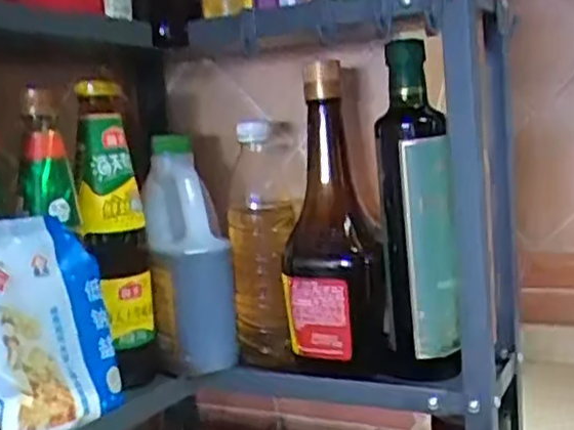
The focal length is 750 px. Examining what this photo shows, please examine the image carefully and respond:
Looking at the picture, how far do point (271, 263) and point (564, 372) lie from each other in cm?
72.6

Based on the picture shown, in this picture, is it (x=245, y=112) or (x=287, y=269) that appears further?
(x=245, y=112)

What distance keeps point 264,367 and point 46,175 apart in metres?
0.267

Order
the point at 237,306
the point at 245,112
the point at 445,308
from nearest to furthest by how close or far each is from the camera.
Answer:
the point at 445,308 < the point at 237,306 < the point at 245,112

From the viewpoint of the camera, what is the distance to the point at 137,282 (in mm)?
667

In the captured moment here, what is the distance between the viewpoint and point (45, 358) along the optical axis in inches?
20.94

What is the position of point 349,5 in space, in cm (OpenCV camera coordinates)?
(5.2, -17.5, 62.6)

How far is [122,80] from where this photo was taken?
80.2cm

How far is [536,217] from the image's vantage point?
4.000ft

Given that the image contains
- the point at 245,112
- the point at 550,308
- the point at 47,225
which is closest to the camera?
the point at 47,225

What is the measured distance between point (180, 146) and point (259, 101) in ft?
0.353

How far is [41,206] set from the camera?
23.98 inches

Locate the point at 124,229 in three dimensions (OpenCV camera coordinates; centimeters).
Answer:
(-14.5, 1.3, 66.4)

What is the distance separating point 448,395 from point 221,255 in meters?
0.244

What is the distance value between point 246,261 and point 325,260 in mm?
89

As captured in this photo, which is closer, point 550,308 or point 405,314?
point 405,314

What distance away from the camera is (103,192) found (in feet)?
2.178

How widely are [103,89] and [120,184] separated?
0.087m

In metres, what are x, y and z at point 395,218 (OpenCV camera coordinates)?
(0.101, 0.003, 0.704)

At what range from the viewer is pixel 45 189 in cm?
61.1

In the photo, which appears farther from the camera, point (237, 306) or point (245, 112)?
point (245, 112)

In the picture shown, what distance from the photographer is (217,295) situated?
0.698m

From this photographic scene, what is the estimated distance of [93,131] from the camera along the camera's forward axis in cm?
66.7
